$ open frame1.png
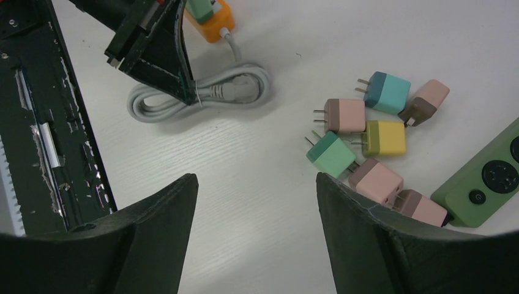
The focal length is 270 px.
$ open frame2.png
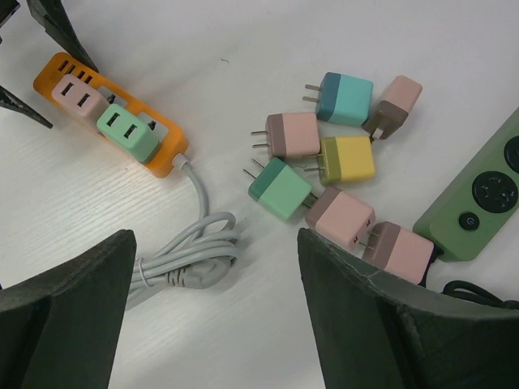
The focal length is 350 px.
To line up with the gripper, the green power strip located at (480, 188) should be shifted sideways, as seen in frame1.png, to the left.
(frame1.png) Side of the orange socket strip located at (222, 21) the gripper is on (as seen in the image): right
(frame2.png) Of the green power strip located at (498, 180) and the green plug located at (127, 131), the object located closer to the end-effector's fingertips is the green plug.
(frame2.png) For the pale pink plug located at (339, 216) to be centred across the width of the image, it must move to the left.
